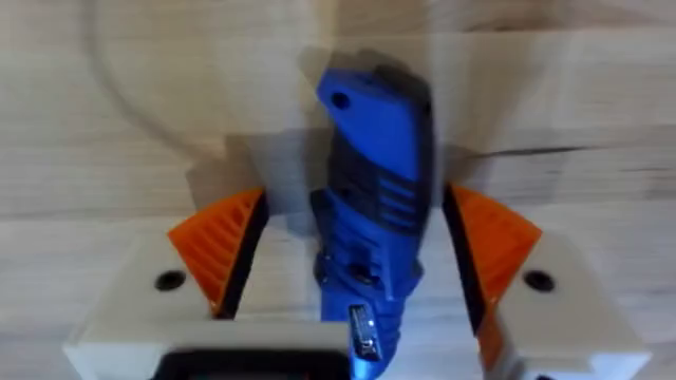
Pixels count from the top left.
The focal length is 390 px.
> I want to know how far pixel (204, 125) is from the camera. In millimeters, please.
178
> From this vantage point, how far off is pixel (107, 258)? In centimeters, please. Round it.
22
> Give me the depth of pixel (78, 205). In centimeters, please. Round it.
20
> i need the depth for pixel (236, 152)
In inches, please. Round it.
7
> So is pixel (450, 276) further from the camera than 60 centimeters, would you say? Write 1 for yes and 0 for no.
0
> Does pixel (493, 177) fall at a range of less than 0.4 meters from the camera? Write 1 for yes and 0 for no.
1
